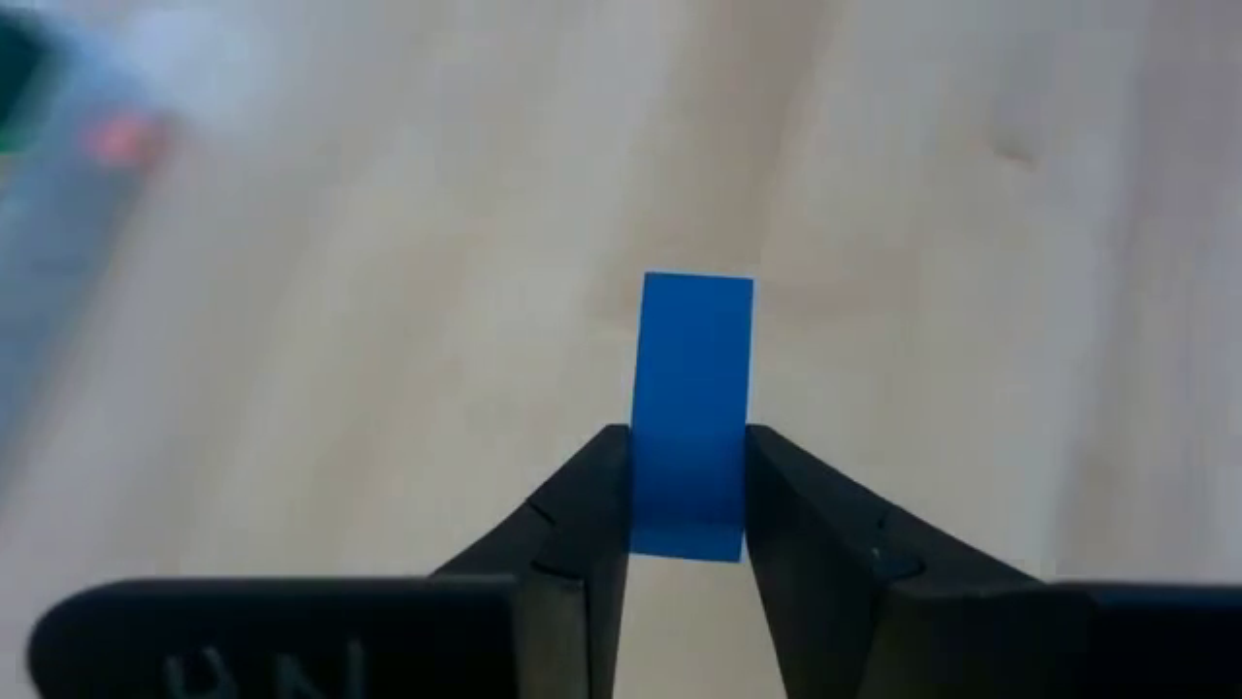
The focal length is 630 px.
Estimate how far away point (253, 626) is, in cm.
3.4
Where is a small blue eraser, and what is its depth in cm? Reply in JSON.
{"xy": [693, 379], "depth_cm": 10.7}
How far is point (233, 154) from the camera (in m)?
0.242
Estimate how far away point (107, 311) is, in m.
0.229
